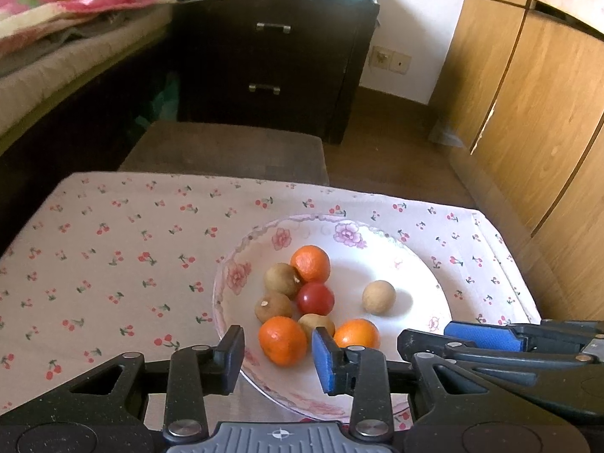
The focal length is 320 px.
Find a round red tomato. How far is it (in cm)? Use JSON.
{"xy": [315, 298], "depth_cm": 23.2}
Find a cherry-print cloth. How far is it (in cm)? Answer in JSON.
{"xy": [110, 271], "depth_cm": 25.2}
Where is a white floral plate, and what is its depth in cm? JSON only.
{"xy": [364, 254], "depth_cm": 28.8}
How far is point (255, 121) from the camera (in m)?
0.925
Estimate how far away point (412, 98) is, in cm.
119.8
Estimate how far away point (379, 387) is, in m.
0.077
